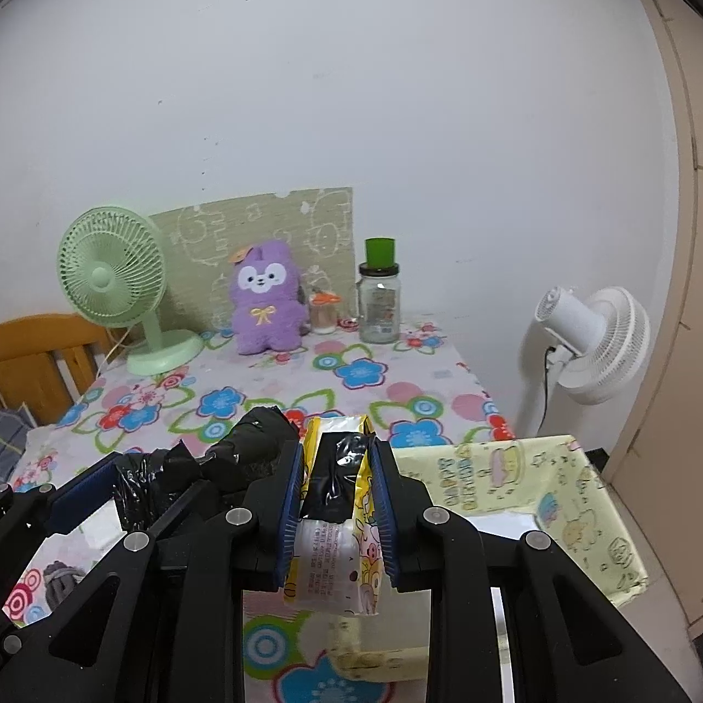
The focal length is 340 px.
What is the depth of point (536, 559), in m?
0.06
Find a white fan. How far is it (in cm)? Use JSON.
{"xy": [604, 333], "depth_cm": 55.1}
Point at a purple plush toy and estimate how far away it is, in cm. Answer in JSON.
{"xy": [269, 316], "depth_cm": 58.4}
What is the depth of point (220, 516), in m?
0.08
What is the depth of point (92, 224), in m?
0.39
